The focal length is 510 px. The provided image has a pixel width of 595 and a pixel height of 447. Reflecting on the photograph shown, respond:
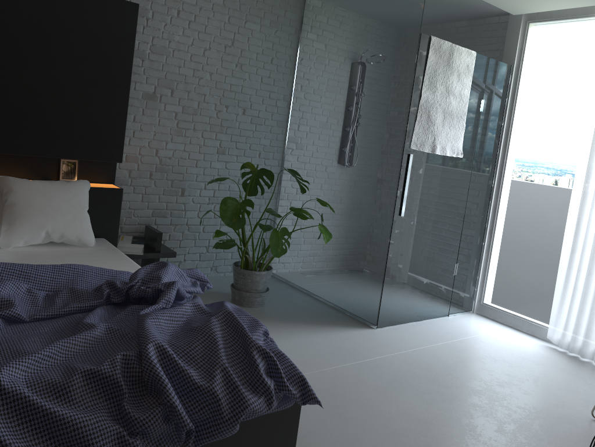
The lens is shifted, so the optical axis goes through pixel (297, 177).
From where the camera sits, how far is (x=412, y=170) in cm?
366

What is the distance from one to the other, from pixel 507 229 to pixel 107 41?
3411mm

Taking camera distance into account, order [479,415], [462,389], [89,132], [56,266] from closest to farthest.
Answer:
[56,266], [479,415], [462,389], [89,132]

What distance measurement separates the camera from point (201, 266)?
4349 millimetres

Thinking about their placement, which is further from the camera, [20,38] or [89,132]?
[89,132]

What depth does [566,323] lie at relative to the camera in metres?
3.72

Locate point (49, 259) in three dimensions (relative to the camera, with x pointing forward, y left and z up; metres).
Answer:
(2.80, 1.36, -0.45)

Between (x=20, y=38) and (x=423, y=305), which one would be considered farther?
(x=423, y=305)

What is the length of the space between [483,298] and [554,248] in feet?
2.42

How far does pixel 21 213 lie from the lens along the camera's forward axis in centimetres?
295

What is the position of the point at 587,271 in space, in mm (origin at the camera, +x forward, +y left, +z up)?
(3615, -2040, -660)

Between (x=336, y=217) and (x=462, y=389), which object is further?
(x=336, y=217)

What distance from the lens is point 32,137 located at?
129 inches

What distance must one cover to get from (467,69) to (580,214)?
4.33ft

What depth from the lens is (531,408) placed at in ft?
9.11

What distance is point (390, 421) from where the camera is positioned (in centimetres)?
245

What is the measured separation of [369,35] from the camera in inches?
154

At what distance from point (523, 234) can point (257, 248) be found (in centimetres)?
226

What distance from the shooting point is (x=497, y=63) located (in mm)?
4103

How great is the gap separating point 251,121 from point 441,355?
2385 millimetres

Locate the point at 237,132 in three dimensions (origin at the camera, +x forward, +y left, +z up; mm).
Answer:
(4376, 513, 380)

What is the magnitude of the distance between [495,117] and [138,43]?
2.87 m

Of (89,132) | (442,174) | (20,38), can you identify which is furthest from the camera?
(442,174)
